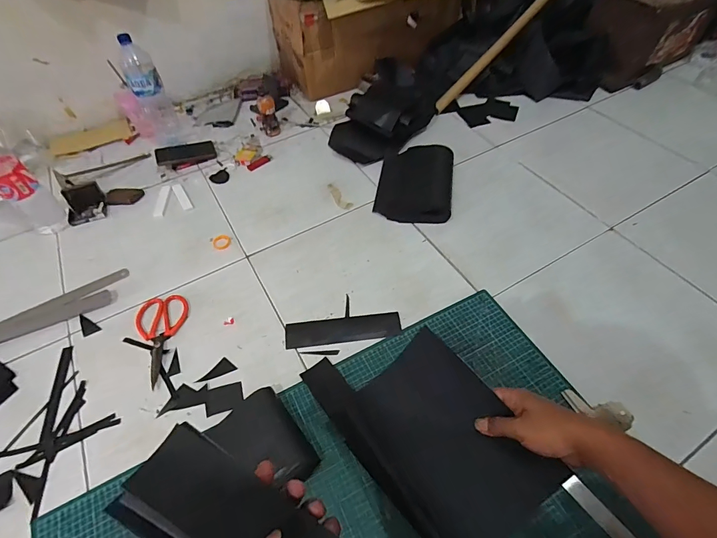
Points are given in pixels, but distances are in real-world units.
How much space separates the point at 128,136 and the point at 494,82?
49.04 inches

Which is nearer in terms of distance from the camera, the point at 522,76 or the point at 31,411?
the point at 31,411

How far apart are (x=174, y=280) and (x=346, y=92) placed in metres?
0.890

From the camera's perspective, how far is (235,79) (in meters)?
1.427

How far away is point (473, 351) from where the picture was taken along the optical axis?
29.31 inches

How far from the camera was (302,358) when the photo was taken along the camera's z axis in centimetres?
74.8

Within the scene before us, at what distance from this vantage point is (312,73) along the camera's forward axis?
1.275 meters

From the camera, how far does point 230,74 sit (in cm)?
140.6

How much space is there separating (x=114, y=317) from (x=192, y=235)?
0.867 feet

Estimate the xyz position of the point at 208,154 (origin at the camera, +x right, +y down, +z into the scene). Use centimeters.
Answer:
(-46.2, -35.3, 116.4)

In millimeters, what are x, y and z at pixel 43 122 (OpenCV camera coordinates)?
(-1014, -471, 1220)

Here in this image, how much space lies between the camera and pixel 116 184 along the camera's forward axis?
110.2cm

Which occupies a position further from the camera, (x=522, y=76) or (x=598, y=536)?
(x=522, y=76)

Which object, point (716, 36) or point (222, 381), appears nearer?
point (222, 381)

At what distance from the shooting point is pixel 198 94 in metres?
1.422

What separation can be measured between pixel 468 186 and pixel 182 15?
41.84 inches

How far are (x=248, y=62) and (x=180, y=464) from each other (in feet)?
4.762

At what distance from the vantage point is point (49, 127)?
4.046 ft

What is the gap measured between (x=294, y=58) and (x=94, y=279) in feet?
3.078

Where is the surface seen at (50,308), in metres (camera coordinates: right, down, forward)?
(-0.695, 0.090, 0.855)

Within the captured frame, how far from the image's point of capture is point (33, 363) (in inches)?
30.38

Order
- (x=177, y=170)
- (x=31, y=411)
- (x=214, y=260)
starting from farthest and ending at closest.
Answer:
(x=177, y=170) → (x=214, y=260) → (x=31, y=411)

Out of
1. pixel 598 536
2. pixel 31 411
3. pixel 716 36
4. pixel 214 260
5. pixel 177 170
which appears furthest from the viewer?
pixel 716 36
